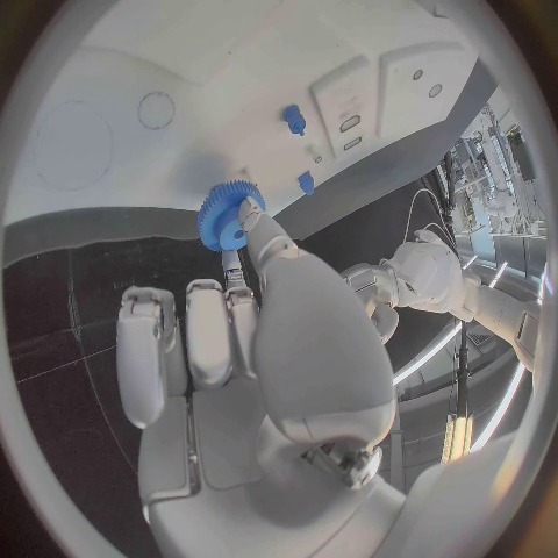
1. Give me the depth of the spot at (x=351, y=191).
34.6 centimeters
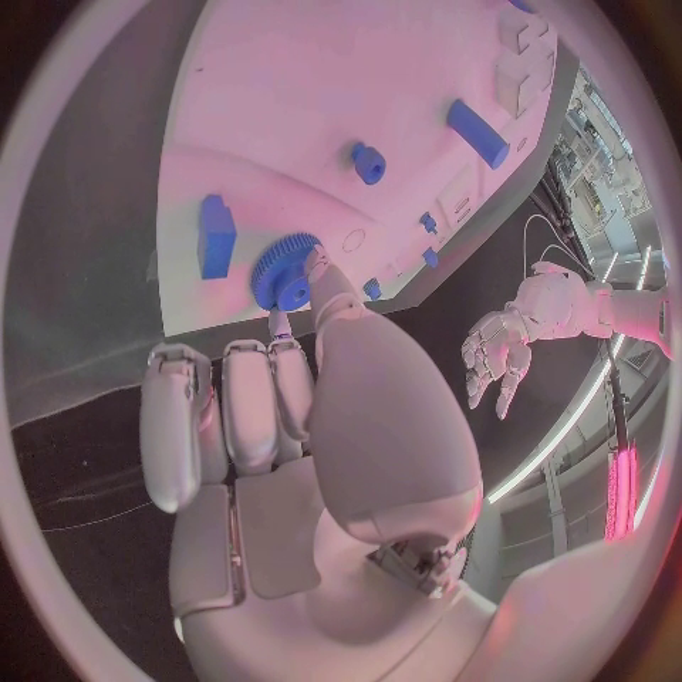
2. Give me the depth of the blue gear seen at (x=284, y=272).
11.8 centimeters
